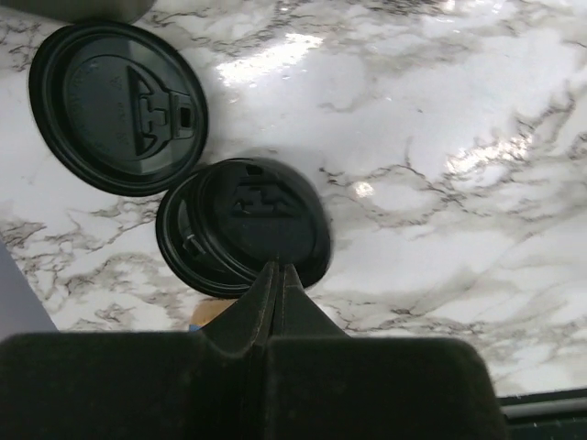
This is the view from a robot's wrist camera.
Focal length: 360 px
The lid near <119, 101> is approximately 9.5 cm in width.
